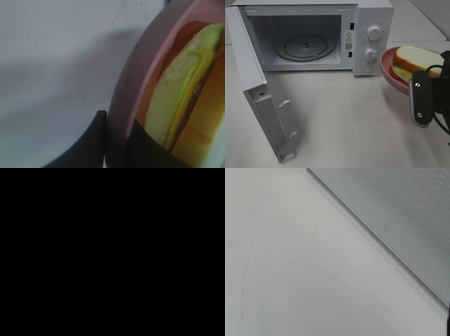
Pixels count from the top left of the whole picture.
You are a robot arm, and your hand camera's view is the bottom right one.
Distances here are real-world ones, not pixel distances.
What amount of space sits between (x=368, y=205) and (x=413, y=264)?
0.087 m

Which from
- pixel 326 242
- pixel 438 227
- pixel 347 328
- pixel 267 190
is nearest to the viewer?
pixel 438 227

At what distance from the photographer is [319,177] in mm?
523

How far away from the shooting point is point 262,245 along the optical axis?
1.483 ft

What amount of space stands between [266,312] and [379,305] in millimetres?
122

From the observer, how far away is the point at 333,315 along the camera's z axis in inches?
15.71

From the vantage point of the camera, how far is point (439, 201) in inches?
13.62

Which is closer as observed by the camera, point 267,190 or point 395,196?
point 395,196

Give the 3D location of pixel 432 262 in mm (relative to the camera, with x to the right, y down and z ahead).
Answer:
(97, 10, 395)

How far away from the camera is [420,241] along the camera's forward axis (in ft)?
1.297

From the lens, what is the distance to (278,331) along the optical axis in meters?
0.384

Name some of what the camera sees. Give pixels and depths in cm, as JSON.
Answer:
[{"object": "dotted white microwave panel", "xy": [440, 168], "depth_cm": 32.7}]

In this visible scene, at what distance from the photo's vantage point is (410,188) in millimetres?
371

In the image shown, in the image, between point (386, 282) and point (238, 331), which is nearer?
point (238, 331)

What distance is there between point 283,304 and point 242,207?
0.160m

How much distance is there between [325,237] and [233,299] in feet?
0.449

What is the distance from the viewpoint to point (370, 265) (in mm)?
443

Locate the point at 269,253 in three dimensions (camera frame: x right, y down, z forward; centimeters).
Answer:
(-8.2, 0.2, 44.5)
